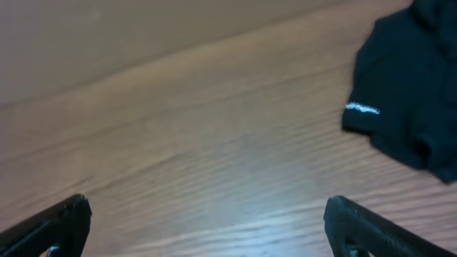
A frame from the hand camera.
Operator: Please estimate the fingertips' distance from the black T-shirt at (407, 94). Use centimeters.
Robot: 37.5 cm.
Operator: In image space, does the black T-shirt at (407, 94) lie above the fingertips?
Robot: Yes.
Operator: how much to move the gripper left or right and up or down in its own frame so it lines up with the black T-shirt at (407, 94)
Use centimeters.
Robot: Right: 27.3 cm; down: 4.3 cm.
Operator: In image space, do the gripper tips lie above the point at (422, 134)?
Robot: No.
